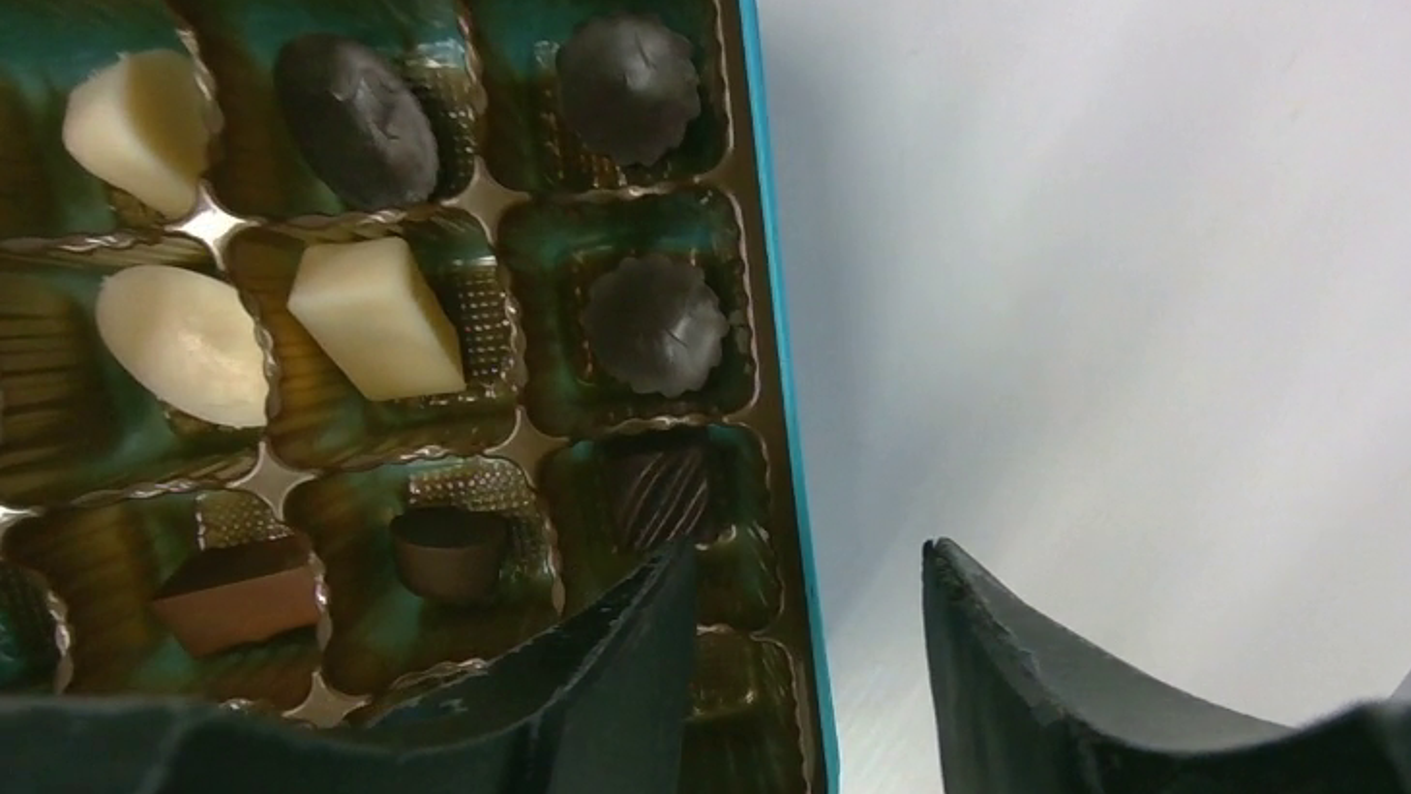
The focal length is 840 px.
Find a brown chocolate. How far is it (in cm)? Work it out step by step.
Position in the image: (237, 597)
Endpoints: (221, 548), (247, 643)
Apparent size = sqrt((247 - 221)^2 + (643 - 548)^2) = 98 px
Physical size ≈ 2.1 cm
Depth = focal length * physical size / apparent size = 840 * 2.1 / 98 = 18.0 cm
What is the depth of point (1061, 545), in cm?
22.8
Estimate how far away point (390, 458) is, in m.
0.165
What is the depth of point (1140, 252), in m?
0.218
